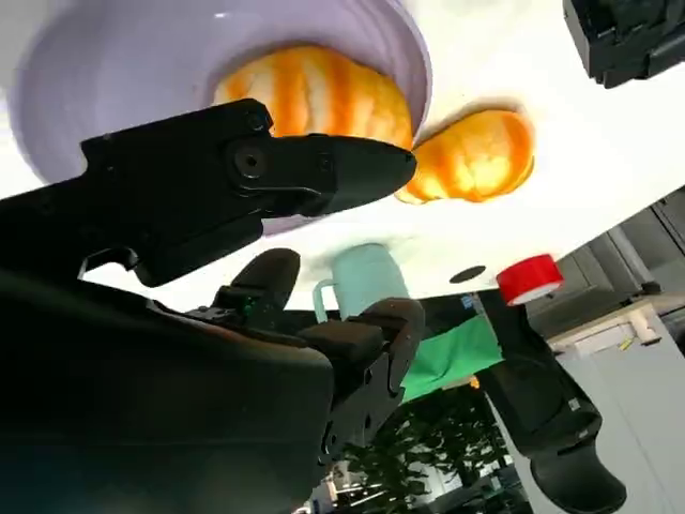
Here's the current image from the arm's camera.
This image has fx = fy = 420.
In this image, is pixel (647, 365) over 30 inches away from the camera? Return a boolean. Answer: True
How much more depth does pixel (322, 242) have than pixel (562, 38)? Use inches. Reply in plain English. Answer: It's 6.1 inches farther away.
Let me know the depth of pixel (443, 231). Use inches. Reply in plain English. Answer: It's roughly 18.2 inches from the lens.
